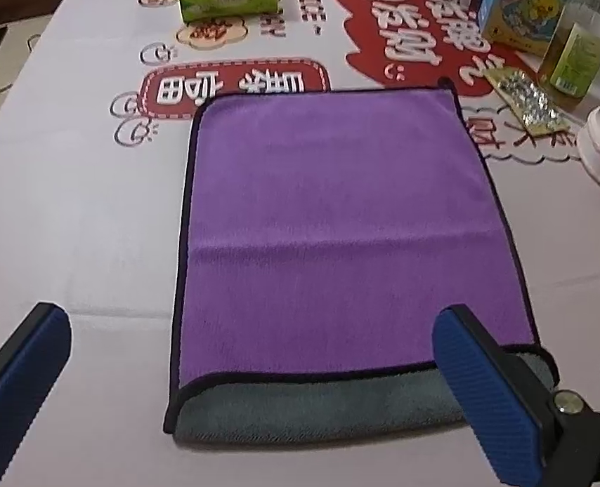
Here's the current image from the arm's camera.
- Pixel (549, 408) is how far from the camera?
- 7.3 cm.
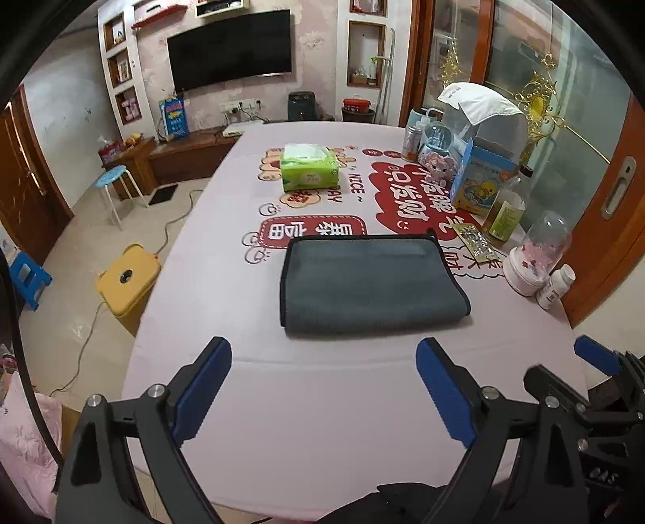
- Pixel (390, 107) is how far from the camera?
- 166.3 cm.
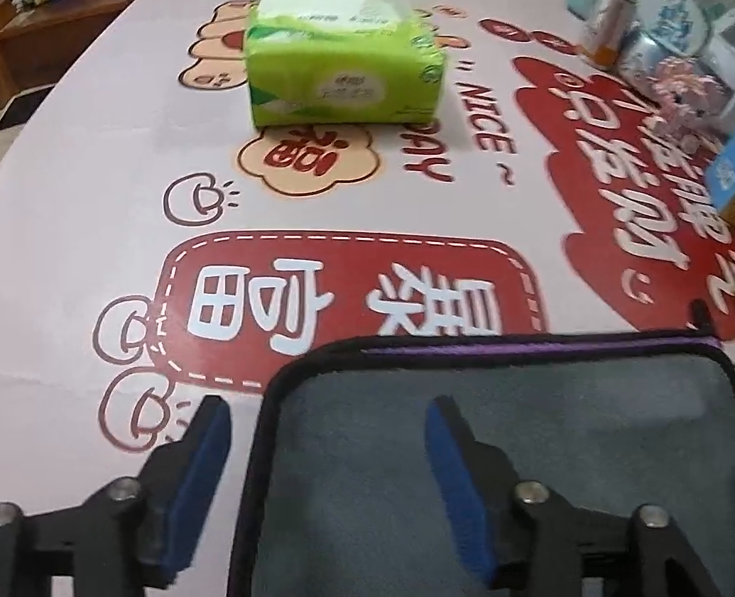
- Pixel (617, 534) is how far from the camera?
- 6.9 cm.
